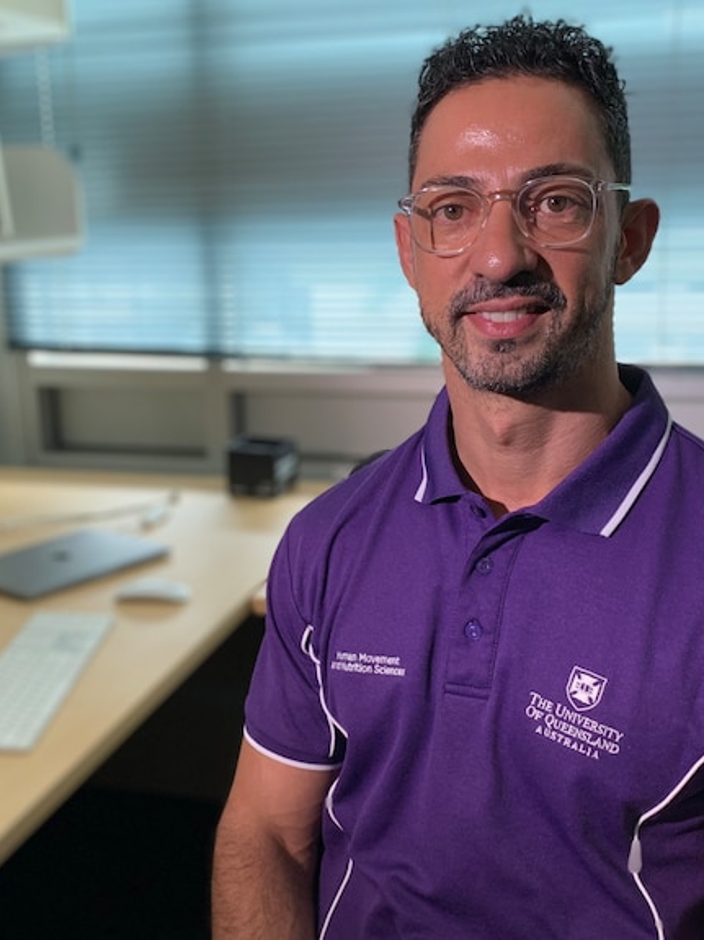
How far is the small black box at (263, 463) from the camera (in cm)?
224.0
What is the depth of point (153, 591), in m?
1.689
